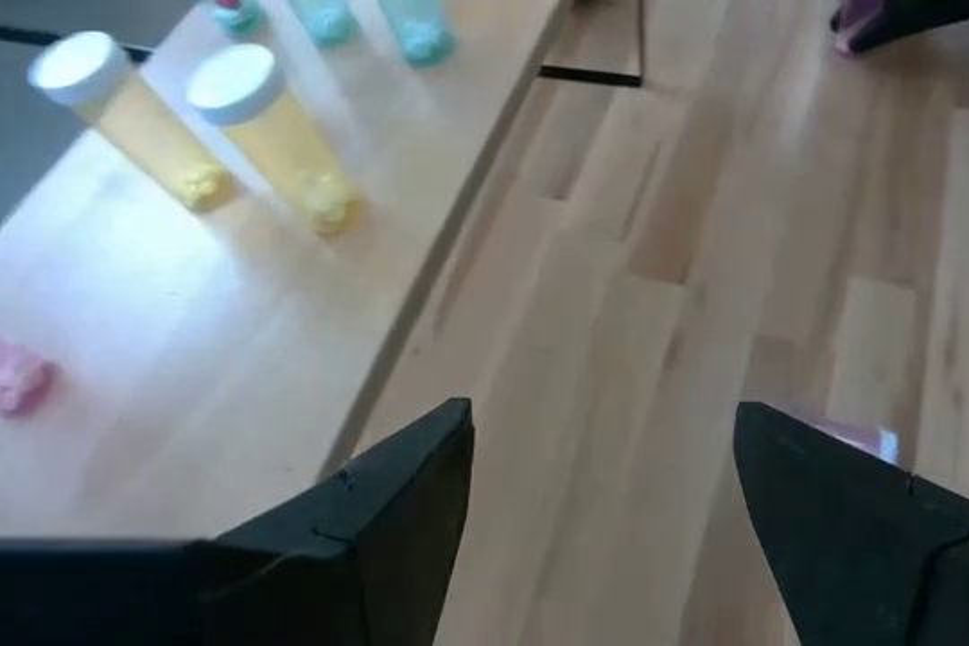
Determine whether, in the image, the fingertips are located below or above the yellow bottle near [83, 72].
below

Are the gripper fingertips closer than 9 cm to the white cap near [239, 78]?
no

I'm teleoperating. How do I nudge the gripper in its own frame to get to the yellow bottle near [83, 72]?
left by 16.0 cm; up by 6.9 cm; forward by 9.9 cm

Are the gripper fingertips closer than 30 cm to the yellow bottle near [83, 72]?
yes

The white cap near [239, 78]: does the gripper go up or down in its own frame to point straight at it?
up

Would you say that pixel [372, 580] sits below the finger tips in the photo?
yes

